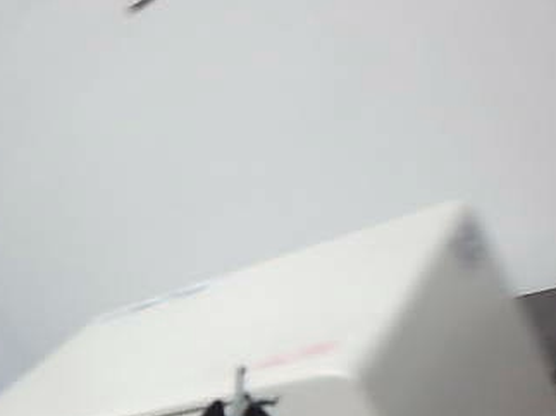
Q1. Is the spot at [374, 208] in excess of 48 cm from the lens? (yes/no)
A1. yes

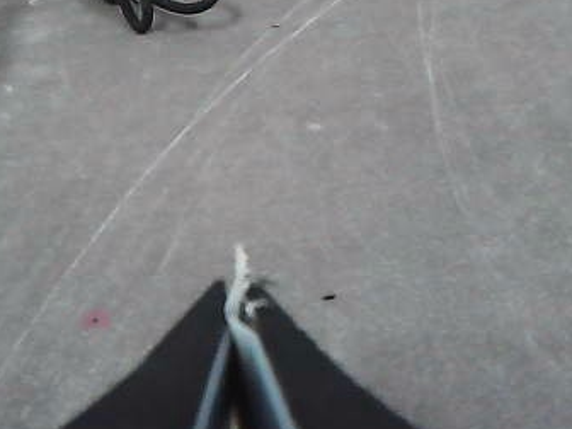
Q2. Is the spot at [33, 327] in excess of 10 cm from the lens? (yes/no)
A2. yes

